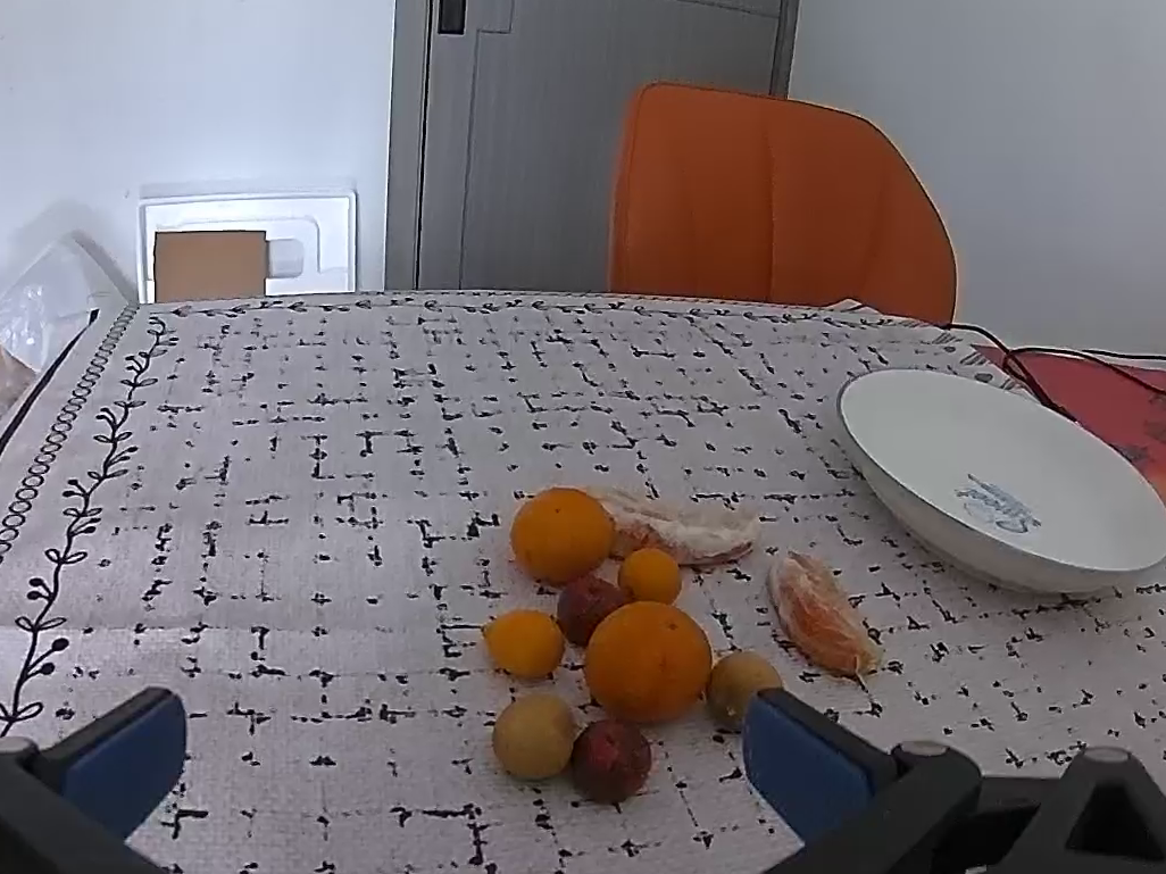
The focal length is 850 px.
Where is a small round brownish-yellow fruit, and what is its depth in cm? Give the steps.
Location: (531, 739)
Edges: (534, 694), (534, 779)
Size in pixels = 779 − 694 = 85 px
True size ≈ 2.6 cm
Distance = focal length × true size / size in pixels = 850 × 2.6 / 85 = 26.0 cm
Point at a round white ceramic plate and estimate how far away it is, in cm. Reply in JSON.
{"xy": [991, 477], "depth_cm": 42.4}
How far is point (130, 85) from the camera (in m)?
1.50
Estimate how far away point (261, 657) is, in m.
0.29
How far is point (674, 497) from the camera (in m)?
0.39
